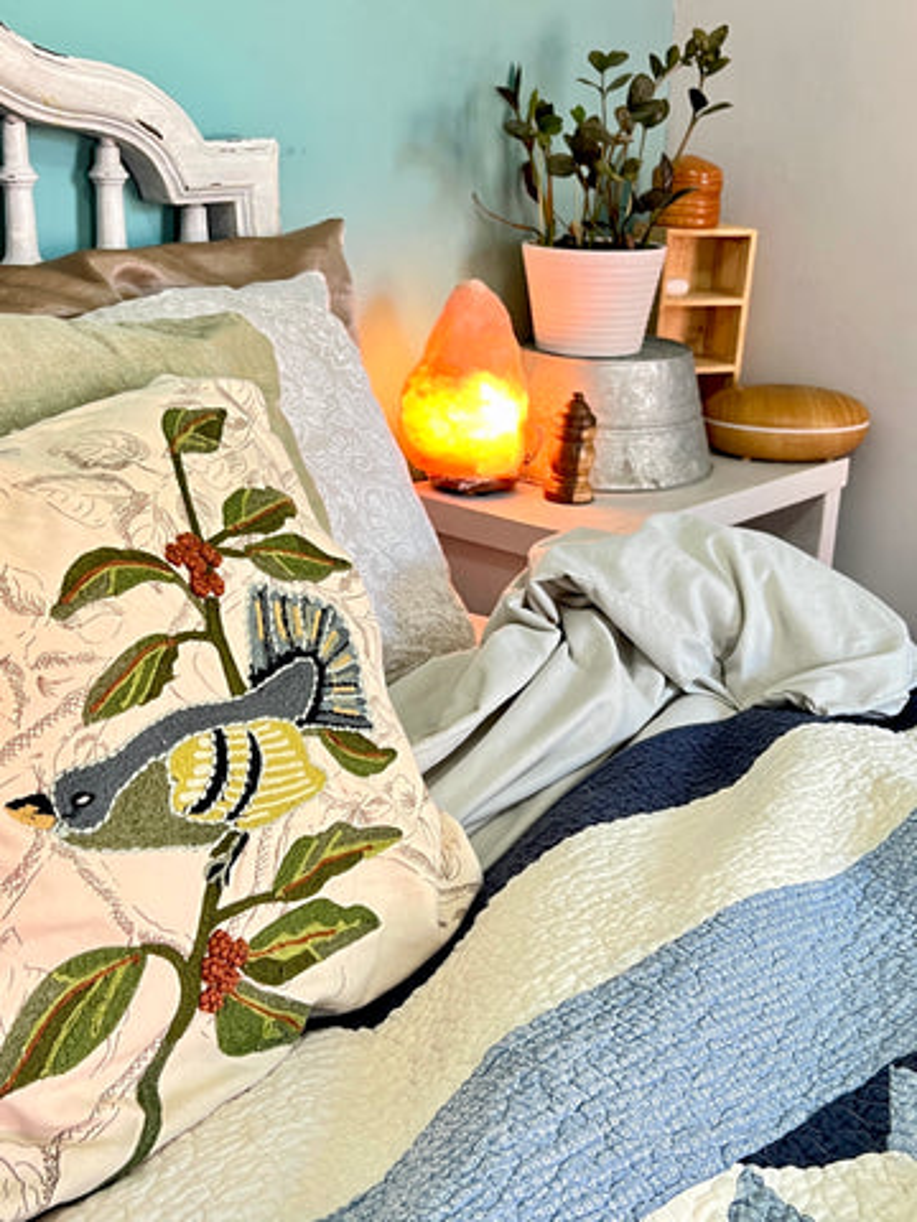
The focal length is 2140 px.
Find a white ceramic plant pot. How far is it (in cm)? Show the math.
Location: (592, 299)
Endpoints: (531, 299), (653, 296)
Span in pixels = sqrt((653 - 531)**2 + (299 - 296)**2) = 122 px
True span ~ 14.3 cm
Distance from the camera = focal length * true span / span in pixels = 2140 * 14.3 / 122 = 250.8 cm
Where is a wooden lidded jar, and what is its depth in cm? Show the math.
Location: (696, 197)
Endpoints: (689, 227), (701, 159)
Span in pixels = sqrt((701 - 689)**2 + (227 - 159)**2) = 69 px
True span ~ 8.9 cm
Distance from the camera = focal length * true span / span in pixels = 2140 * 8.9 / 69 = 276.0 cm
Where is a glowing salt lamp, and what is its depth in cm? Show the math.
Location: (467, 395)
Endpoints: (462, 490), (475, 281)
Span in pixels = sqrt((475 - 462)**2 + (490 - 281)**2) = 209 px
True span ~ 23.5 cm
Distance from the camera = focal length * true span / span in pixels = 2140 * 23.5 / 209 = 240.6 cm
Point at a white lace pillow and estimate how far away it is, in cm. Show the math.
Location: (345, 456)
Endpoints: (243, 288), (452, 650)
Span in pixels = sqrt((452 - 243)**2 + (650 - 288)**2) = 418 px
True span ~ 38.9 cm
Distance from the camera = focal length * true span / span in pixels = 2140 * 38.9 / 418 = 199.2 cm
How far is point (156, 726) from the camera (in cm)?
150.9
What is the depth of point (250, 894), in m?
1.52
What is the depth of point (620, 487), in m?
2.52
